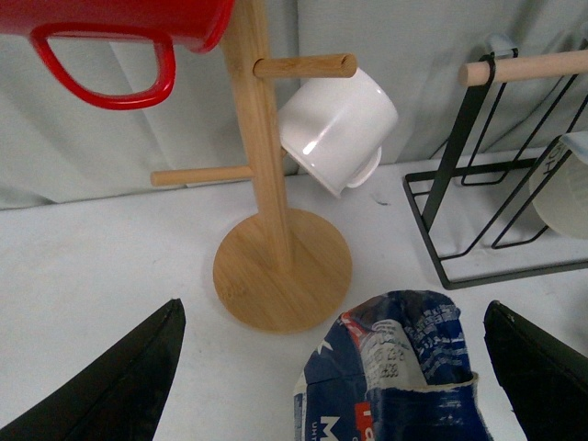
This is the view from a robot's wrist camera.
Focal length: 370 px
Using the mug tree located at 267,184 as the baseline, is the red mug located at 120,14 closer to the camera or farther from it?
Closer
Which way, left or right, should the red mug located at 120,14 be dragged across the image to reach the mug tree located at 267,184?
Right
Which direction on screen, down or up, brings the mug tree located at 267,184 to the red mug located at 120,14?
Up
